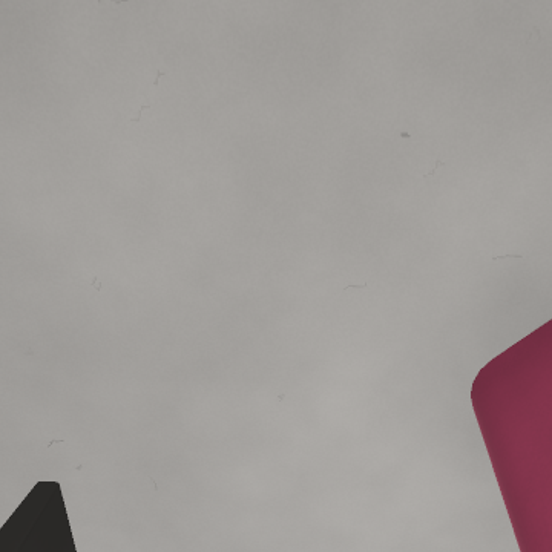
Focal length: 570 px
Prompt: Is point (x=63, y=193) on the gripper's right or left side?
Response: left

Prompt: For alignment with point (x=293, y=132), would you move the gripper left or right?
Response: left

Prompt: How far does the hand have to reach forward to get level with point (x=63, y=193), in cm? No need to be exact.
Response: around 7 centimeters

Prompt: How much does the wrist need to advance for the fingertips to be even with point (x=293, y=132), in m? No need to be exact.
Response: around 0.07 meters

